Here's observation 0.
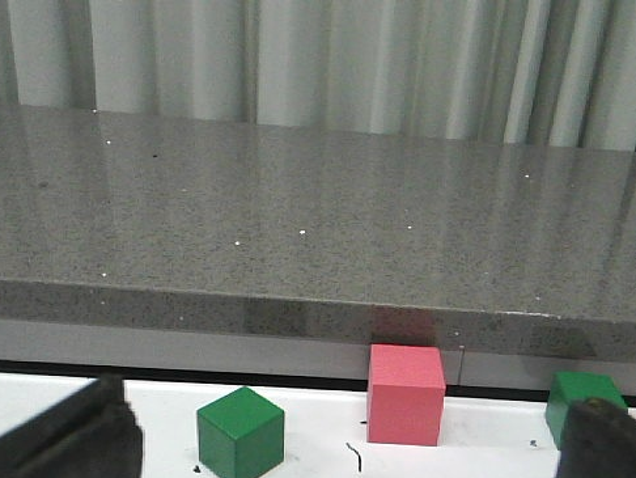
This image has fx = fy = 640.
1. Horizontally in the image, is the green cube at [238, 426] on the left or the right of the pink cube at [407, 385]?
left
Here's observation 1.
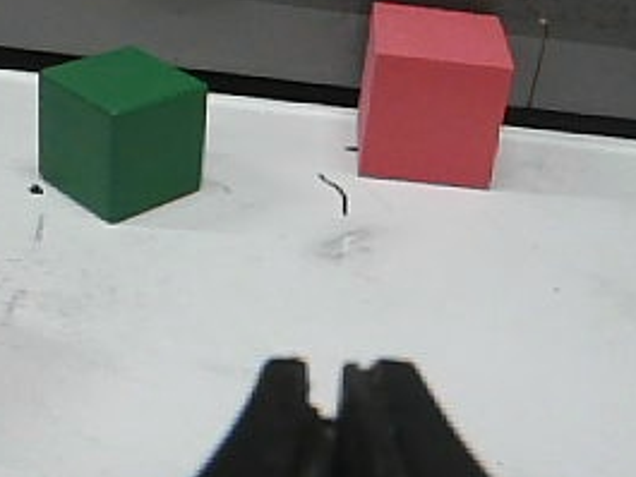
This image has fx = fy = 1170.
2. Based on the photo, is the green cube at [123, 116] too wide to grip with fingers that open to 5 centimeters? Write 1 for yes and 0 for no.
1
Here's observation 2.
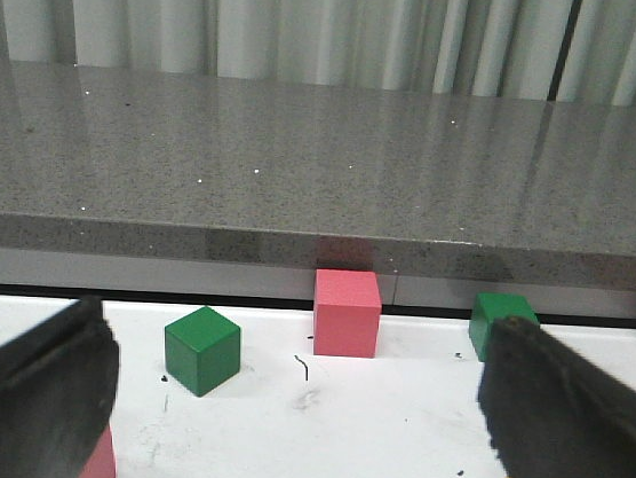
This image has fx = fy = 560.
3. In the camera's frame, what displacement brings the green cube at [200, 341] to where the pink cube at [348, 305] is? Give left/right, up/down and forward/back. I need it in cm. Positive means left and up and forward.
[-12.7, 2.3, 4.0]
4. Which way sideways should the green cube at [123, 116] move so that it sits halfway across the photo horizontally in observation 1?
right
